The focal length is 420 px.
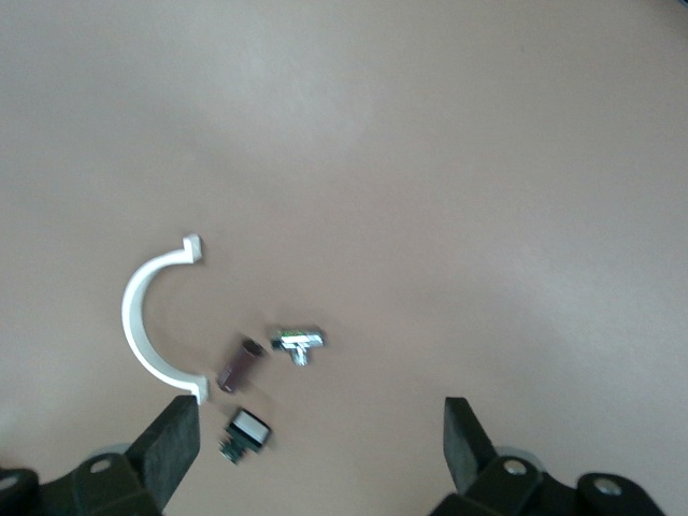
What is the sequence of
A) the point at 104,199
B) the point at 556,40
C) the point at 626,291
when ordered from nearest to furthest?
the point at 556,40, the point at 626,291, the point at 104,199

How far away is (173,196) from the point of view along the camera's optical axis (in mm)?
482

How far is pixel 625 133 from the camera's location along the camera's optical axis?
16.56 inches

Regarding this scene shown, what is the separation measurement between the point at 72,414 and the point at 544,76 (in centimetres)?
69.5

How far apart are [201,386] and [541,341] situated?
399 mm

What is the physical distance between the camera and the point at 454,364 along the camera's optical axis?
1.569 feet

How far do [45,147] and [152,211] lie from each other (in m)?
0.149

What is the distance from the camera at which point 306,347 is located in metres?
0.485

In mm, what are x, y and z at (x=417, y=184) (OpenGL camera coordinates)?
(76, 85, -451)

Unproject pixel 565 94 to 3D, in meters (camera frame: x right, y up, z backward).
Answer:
(0.223, 0.172, -0.421)

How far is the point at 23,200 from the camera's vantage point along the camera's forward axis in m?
0.504

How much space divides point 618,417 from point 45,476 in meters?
0.733

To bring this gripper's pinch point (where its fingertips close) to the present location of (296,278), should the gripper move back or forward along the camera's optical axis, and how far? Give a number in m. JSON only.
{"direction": "forward", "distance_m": 0.318}

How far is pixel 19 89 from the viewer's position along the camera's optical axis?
482mm

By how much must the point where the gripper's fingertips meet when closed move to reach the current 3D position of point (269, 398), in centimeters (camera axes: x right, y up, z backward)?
(-8.5, -10.4, -34.5)

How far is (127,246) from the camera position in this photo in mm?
499

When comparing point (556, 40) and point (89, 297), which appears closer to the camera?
point (556, 40)

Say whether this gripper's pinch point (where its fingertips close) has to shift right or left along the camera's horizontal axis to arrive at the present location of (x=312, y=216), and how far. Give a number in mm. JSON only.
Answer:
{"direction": "left", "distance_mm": 29}

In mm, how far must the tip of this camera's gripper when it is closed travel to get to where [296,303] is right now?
326

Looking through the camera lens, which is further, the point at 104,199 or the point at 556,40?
the point at 104,199

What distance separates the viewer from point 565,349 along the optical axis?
18.18 inches

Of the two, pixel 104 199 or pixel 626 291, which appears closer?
pixel 626 291

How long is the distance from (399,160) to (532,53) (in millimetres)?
169

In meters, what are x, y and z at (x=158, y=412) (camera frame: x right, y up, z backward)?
(-0.242, -0.191, -0.529)

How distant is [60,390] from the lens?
0.540 m

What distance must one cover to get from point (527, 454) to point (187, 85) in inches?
22.59

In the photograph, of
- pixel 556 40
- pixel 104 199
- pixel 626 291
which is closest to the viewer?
pixel 556 40
